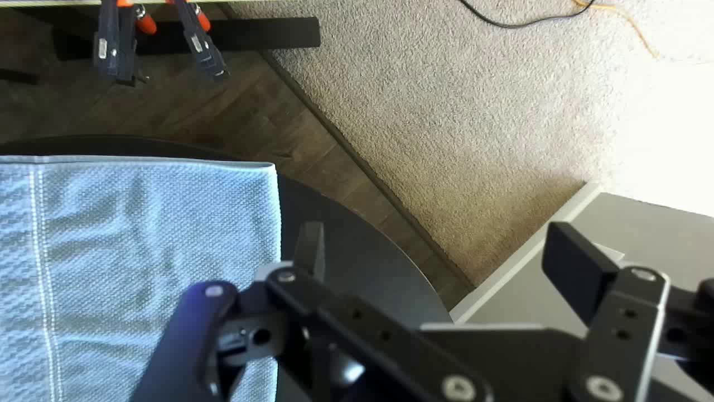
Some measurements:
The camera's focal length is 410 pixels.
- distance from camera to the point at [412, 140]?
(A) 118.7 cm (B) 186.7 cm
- (A) 118.7 cm
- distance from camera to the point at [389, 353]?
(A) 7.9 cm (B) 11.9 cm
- (A) 7.9 cm
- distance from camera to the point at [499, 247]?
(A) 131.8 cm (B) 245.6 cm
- (A) 131.8 cm
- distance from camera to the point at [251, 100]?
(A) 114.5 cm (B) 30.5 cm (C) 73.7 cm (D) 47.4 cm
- (A) 114.5 cm
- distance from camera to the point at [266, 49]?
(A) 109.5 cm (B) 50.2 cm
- (A) 109.5 cm
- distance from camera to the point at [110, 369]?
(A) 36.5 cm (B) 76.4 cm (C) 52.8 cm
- (C) 52.8 cm
